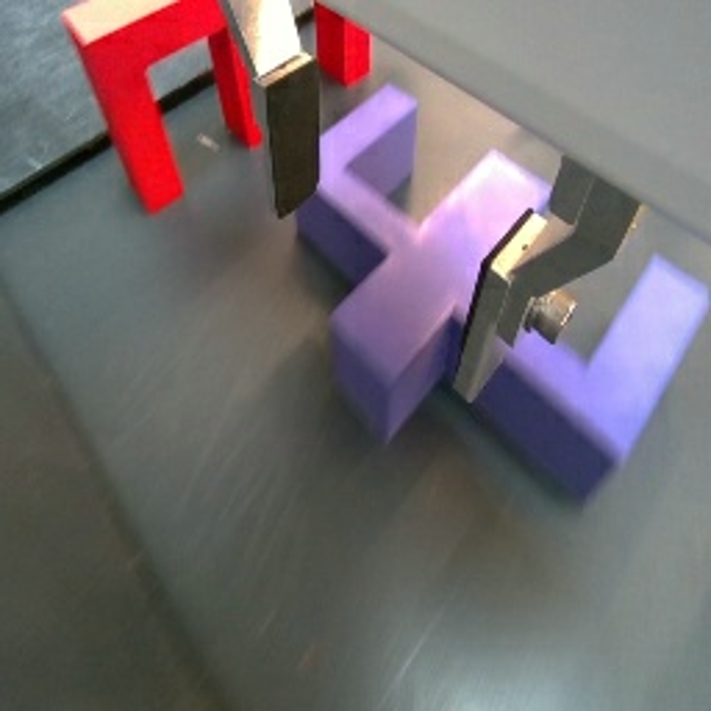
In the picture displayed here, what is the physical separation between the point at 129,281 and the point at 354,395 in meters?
0.119

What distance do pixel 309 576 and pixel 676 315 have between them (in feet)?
0.471

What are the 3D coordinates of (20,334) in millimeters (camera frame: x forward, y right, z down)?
(182, -138, -8)

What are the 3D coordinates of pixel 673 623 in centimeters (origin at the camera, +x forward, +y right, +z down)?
(13.5, 10.2, 6.2)

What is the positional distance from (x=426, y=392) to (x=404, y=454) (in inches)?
0.84

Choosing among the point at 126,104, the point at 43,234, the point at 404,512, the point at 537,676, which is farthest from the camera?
the point at 43,234

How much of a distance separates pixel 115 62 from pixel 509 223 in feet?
0.570

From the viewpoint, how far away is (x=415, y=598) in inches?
5.51

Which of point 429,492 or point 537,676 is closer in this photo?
point 537,676

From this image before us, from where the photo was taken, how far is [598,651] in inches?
5.18

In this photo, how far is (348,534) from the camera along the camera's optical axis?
0.150 meters

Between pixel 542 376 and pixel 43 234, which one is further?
pixel 43 234

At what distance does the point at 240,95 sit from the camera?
232 mm

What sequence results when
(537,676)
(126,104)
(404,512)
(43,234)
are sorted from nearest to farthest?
(537,676) < (404,512) < (126,104) < (43,234)

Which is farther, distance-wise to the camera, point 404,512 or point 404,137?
point 404,137

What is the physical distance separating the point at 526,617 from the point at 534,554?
16 millimetres

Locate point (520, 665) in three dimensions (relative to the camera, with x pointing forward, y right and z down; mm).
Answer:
(131, 53, 70)

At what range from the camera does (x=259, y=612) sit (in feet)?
0.457

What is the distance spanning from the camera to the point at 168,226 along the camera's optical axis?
0.223 meters

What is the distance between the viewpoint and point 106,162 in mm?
250

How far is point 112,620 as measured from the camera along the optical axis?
0.397 ft

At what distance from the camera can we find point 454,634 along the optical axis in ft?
0.442

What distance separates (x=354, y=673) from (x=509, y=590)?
0.176 feet
